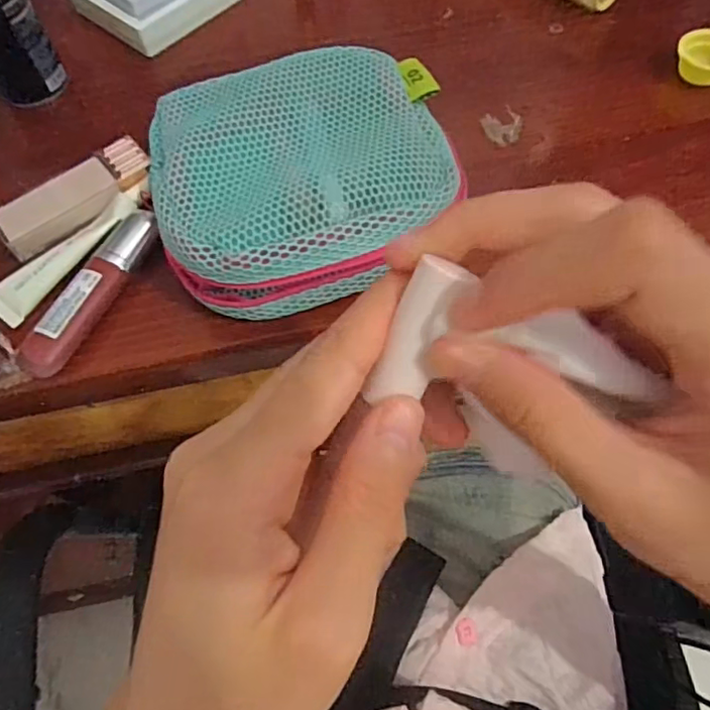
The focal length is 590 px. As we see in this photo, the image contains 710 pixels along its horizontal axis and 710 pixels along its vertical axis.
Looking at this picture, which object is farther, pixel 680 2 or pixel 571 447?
pixel 680 2

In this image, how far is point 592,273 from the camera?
0.109m

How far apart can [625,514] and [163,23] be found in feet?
1.375

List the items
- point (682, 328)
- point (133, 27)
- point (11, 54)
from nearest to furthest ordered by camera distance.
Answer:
1. point (682, 328)
2. point (11, 54)
3. point (133, 27)

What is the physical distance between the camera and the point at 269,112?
0.307 m

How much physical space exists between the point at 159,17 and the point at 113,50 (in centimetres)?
4.7

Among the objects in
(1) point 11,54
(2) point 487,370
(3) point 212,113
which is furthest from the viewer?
(1) point 11,54

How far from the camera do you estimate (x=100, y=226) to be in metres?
0.317

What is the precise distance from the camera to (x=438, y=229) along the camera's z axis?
0.471 ft

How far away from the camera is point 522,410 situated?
13.6 cm

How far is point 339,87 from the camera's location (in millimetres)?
314

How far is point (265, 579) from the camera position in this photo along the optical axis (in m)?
0.130

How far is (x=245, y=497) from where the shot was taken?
0.127 m

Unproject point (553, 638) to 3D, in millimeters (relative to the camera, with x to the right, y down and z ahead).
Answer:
(128, 183, 380)

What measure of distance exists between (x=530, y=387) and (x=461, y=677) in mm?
289

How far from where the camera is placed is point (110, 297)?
304 mm

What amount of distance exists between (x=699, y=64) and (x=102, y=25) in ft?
1.294

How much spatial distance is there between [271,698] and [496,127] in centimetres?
32.8

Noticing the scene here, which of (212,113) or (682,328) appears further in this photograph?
(212,113)

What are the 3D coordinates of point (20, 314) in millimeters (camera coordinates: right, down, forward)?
(-174, -21, 306)

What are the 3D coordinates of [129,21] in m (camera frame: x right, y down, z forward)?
(-0.151, -0.223, 0.394)

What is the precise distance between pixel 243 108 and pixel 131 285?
0.360 feet

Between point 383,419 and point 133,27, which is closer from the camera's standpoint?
point 383,419
